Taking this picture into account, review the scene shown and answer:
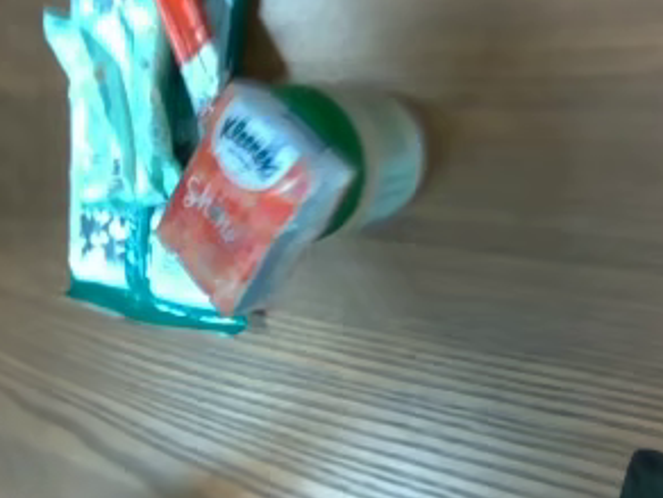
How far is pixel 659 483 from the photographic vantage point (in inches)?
3.57

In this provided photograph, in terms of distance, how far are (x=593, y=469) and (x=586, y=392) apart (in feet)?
0.114

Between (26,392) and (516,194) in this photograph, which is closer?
(516,194)

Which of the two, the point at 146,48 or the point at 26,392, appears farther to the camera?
the point at 26,392

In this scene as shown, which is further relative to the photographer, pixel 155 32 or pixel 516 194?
pixel 155 32

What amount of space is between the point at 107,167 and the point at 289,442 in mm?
186

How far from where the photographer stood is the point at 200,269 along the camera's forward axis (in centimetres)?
28.2

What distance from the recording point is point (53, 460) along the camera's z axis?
1.804ft

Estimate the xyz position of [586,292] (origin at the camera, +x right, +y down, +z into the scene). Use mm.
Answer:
(107, 18, 323)

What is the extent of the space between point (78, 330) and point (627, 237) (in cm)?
36.1

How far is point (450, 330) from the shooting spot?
0.359 m

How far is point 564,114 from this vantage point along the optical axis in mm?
314

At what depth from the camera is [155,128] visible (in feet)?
1.243

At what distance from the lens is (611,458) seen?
331mm

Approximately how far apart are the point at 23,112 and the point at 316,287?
0.850 ft

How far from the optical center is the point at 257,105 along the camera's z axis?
264mm

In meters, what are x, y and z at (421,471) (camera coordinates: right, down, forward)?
(0.044, 0.112, 0.382)

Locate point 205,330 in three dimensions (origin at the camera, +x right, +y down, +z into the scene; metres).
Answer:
(-0.075, 0.048, 0.433)

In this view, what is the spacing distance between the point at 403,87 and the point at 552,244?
0.098m

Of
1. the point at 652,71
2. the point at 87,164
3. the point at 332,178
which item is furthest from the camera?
the point at 87,164

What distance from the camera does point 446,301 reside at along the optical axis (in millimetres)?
357

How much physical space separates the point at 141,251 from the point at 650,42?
28.7 cm

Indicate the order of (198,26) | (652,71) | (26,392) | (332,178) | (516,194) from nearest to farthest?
1. (332,178)
2. (652,71)
3. (516,194)
4. (198,26)
5. (26,392)
